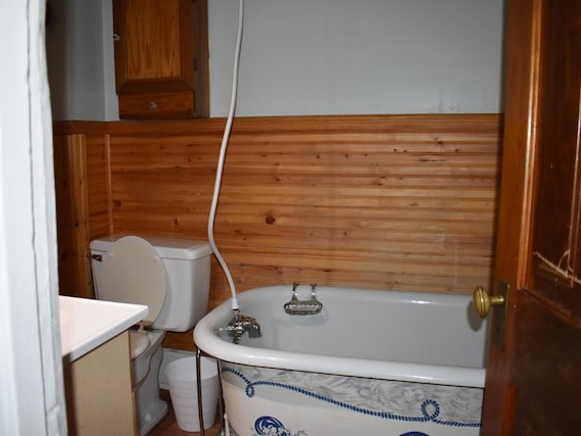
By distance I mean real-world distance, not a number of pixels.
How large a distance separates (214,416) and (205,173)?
123 cm

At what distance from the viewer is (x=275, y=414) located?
1575 mm

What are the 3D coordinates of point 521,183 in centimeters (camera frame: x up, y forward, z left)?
(6, 80, -41)

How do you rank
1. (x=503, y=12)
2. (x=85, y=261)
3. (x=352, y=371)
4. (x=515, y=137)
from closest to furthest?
1. (x=515, y=137)
2. (x=352, y=371)
3. (x=503, y=12)
4. (x=85, y=261)

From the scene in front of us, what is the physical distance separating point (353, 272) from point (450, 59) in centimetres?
110

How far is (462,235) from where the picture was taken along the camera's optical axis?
6.98ft

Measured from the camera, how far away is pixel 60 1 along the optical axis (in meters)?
2.13

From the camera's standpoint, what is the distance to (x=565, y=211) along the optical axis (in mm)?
679

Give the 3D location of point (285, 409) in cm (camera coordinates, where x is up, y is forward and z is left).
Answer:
(-67, 156, 2)

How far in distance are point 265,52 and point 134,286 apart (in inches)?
52.6

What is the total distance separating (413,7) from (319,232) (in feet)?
3.73

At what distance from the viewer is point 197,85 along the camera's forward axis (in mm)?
2172

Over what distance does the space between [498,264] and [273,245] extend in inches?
59.6

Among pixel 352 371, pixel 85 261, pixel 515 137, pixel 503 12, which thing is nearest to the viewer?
pixel 515 137

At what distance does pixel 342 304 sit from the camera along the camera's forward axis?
214 centimetres

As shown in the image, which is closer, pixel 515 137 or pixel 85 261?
pixel 515 137

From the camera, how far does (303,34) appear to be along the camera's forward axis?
7.10 ft

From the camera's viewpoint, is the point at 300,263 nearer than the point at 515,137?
No

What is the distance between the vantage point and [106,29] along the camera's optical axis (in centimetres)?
239

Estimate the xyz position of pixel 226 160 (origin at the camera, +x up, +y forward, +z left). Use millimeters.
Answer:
(300, 2325, 338)

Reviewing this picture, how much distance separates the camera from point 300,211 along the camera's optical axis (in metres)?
2.27

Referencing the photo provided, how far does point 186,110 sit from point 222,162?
304 mm
